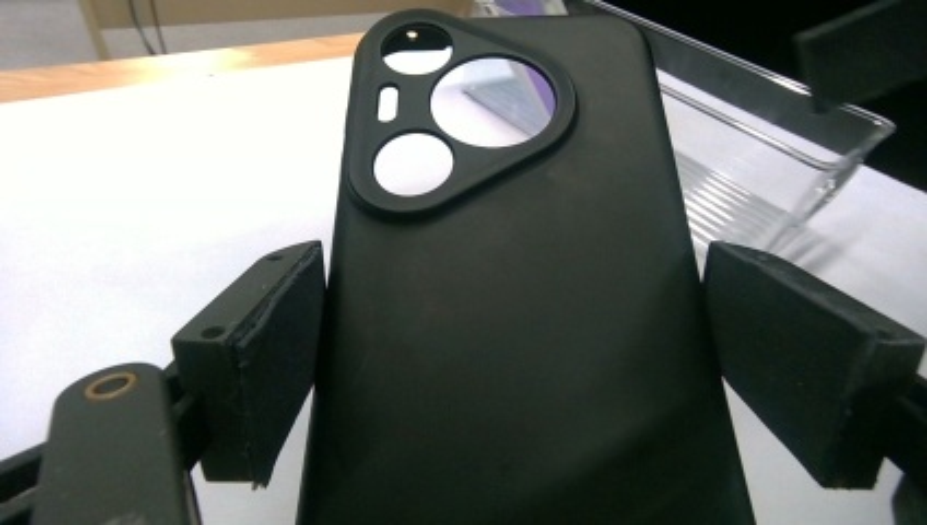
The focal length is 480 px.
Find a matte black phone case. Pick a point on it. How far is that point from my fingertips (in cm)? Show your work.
Where the fingertips would meet: at (506, 271), depth ~ 11.2 cm
Matte black phone case: at (519, 405), depth ~ 7.7 cm
Ahead = object depth - fingertip depth = 7.7 - 11.2 = -3.5 cm
Right of the fingertips ~ -0.1 cm
Down from the fingertips ~ 2.1 cm
Straight-line distance = sqrt(ahead**2 + right**2 + down**2) = sqrt((-3.5)**2 + (-0.1)**2 + 2.1**2) = 4.1 cm
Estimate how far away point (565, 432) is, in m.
0.07
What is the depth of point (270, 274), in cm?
7.9
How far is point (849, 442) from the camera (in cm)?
6.2
